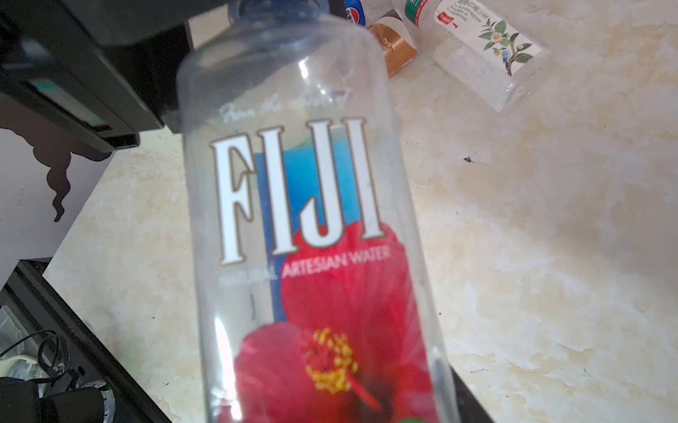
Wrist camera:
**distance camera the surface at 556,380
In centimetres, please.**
26 cm

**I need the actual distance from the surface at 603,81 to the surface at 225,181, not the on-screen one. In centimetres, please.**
41 cm

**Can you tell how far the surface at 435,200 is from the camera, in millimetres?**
331 mm

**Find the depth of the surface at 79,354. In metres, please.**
0.42 m

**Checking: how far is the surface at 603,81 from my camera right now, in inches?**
12 in

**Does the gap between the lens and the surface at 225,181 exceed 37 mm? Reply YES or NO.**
YES

